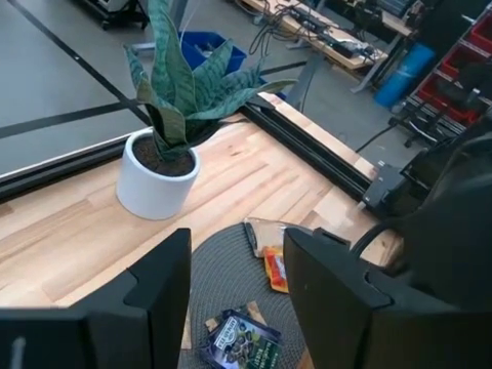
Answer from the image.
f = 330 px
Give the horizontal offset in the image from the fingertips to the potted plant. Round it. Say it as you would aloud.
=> Three centimetres to the left.
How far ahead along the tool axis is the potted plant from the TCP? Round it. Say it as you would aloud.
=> Twenty-four centimetres.
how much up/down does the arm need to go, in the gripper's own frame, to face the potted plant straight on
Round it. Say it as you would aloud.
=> Three centimetres up.
